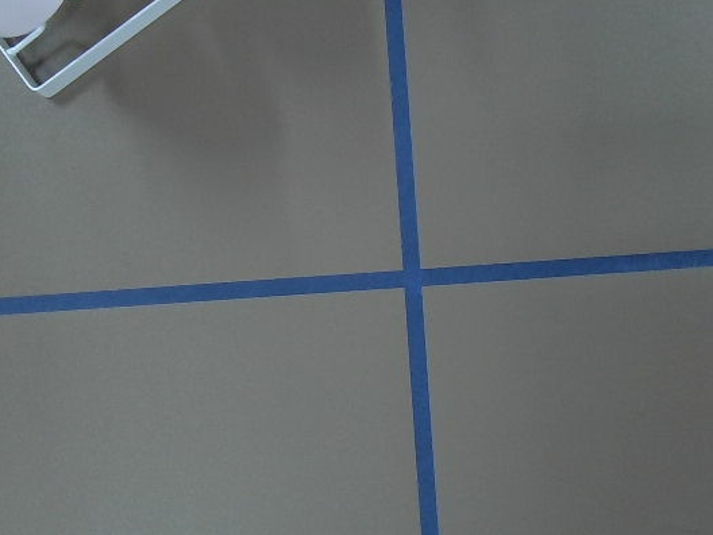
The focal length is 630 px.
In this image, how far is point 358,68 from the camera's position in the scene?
36.3 centimetres

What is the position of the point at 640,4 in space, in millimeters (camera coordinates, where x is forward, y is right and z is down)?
(356, 162, -150)

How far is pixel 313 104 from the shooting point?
0.364 meters

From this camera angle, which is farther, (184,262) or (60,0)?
(184,262)

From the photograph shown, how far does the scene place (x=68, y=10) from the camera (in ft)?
1.214

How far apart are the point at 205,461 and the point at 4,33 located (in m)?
0.242

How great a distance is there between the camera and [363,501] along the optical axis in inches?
14.13

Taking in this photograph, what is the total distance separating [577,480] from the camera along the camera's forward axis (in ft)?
1.158

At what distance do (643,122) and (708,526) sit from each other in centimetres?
23.2

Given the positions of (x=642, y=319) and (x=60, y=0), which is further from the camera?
(x=642, y=319)

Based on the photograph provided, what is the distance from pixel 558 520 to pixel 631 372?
3.70 inches

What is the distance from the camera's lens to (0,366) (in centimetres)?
37.1

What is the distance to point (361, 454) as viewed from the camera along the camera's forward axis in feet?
1.179

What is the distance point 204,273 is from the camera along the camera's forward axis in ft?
1.200

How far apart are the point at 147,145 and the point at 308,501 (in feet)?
0.742

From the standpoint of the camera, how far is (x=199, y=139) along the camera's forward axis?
36.7cm

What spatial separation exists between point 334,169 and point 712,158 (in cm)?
21.5

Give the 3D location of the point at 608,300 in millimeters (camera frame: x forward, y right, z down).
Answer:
(354, 143, 19)

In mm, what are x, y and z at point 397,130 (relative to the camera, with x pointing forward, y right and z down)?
(361, 24, -79)

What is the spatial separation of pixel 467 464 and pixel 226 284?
0.566 feet

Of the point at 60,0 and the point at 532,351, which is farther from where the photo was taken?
the point at 532,351
